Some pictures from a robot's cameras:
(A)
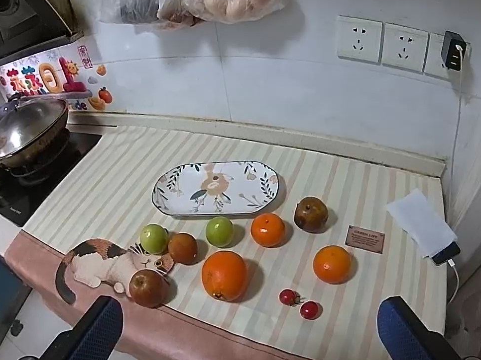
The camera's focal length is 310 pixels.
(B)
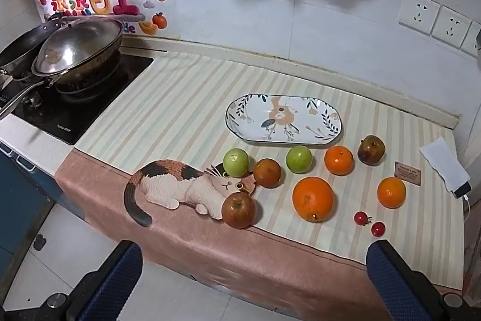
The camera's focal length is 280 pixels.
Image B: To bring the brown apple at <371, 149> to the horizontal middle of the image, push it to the left.
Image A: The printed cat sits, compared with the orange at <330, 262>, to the left in the photo.
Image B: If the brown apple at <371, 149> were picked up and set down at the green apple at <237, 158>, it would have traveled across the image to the left.
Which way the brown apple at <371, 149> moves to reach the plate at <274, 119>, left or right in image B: left.
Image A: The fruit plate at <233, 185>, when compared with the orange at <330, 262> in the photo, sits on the left.
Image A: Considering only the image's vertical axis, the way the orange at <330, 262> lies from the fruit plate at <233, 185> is down.
